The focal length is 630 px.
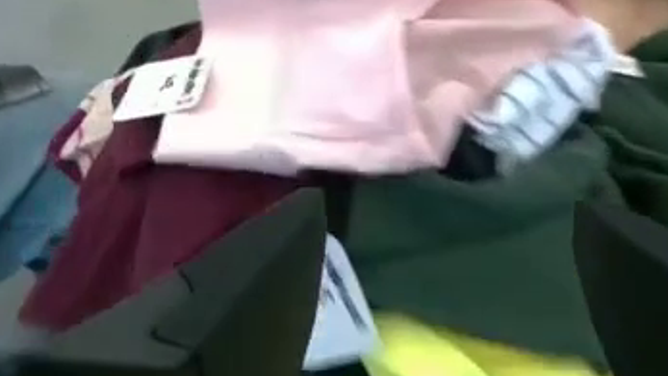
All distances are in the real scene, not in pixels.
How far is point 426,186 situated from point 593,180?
0.315 ft

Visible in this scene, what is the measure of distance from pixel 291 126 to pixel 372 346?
0.281ft

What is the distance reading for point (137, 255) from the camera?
0.791 feet

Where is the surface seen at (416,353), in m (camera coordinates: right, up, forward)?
(0.031, -0.061, 0.236)

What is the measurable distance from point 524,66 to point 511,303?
116mm

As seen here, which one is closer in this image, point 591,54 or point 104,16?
point 591,54

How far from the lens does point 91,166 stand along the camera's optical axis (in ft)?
0.88

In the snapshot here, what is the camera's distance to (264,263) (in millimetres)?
79

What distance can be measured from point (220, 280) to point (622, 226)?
57 millimetres

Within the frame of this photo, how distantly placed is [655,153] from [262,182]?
0.744 feet

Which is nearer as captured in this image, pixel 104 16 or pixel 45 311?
pixel 45 311

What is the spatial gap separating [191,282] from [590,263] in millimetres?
62

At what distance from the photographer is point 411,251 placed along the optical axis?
0.24 meters

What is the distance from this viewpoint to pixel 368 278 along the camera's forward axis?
0.777ft

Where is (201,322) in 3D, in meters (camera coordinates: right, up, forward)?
(-0.013, -0.013, 0.065)

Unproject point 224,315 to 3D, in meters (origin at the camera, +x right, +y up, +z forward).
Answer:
(-0.011, -0.013, 0.067)

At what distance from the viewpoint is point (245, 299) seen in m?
0.07

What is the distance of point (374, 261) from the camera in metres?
0.24

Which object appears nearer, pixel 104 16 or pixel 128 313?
pixel 128 313

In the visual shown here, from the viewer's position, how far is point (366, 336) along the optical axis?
231 mm

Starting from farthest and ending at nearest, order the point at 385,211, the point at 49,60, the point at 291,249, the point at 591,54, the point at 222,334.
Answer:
the point at 49,60 → the point at 591,54 → the point at 385,211 → the point at 291,249 → the point at 222,334

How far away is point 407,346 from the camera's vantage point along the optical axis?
0.778 ft

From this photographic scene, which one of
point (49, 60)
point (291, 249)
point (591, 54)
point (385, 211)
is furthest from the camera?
point (49, 60)
